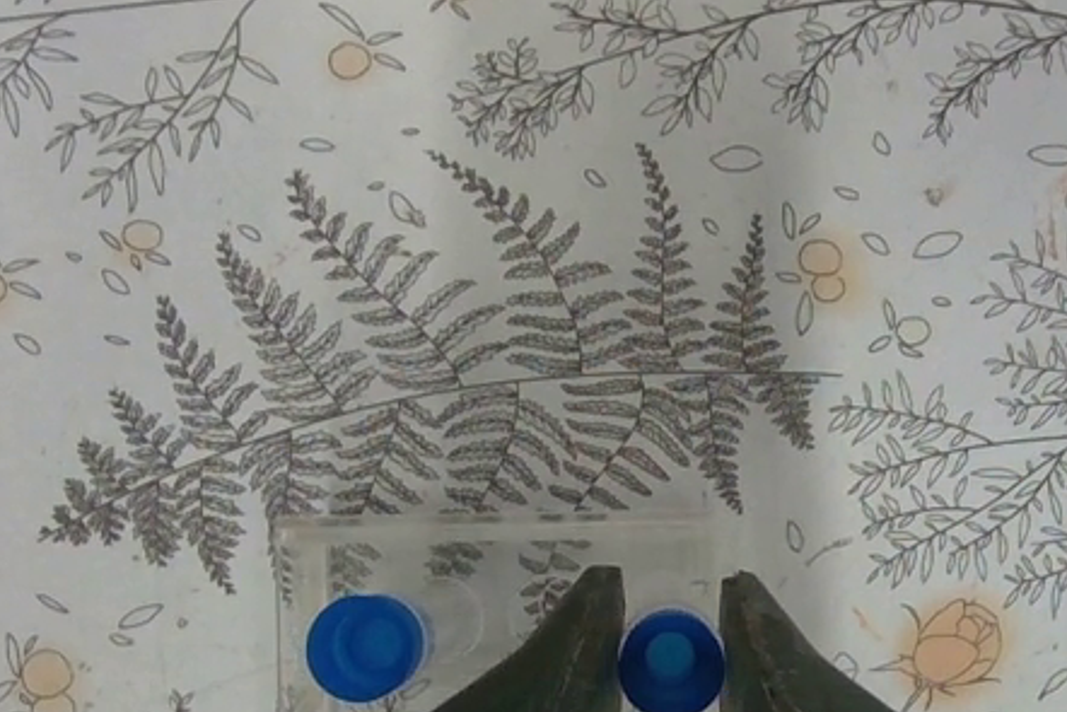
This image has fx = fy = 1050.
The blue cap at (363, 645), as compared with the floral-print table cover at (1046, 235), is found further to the left in the image.
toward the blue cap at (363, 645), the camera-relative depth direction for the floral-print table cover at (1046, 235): closer
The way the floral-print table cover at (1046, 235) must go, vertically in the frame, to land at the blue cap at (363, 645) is down.
